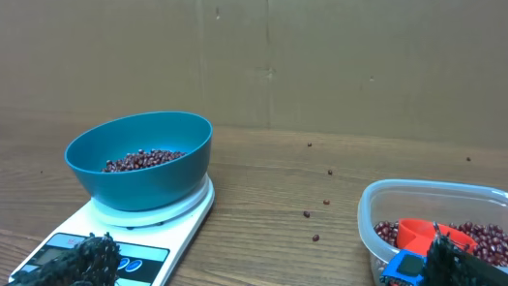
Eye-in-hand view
**check: width of the blue bowl @ (139, 189) < 0.07 m? Format: JSON**
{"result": false}

**Distance of the white scale @ (153, 234) from the lens, in m? A rough figure will do. Format: JSON**
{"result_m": 0.34}

**At what distance from the camera does the blue bowl @ (139, 189) appear, in m? A rough figure will do. Format: JSON**
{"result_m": 0.32}

